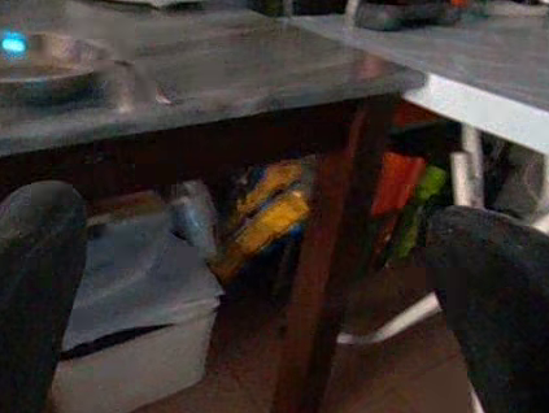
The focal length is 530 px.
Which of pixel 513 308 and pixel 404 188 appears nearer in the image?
pixel 513 308

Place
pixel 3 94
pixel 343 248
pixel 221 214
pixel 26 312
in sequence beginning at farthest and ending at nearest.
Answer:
1. pixel 221 214
2. pixel 343 248
3. pixel 3 94
4. pixel 26 312

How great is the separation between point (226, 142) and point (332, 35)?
0.356m

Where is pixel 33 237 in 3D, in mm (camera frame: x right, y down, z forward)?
(-35, 5, 74)

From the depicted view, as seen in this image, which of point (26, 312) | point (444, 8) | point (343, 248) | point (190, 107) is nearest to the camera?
point (26, 312)

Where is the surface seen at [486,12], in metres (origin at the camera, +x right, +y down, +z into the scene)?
(0.402, -0.372, 1.023)

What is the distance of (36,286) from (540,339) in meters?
0.070

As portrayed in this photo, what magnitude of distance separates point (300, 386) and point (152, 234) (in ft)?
1.287

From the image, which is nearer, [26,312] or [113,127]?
[26,312]

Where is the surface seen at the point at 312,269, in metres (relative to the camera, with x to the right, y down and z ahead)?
(0.053, 0.091, 0.776)

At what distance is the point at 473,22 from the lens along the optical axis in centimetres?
93.4

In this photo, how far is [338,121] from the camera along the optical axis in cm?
61.6

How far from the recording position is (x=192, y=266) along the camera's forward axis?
99.1 cm

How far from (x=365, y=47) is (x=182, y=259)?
524mm

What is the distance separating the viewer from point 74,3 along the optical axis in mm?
777

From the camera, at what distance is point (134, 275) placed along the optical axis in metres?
0.916

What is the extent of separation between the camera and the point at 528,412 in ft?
0.254

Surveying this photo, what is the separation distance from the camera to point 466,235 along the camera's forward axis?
0.093 m

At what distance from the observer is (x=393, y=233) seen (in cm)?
134.9

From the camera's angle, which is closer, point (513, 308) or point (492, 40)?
point (513, 308)

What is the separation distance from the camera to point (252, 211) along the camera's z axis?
3.400 feet

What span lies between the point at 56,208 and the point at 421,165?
1195 millimetres

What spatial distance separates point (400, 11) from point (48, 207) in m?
0.822
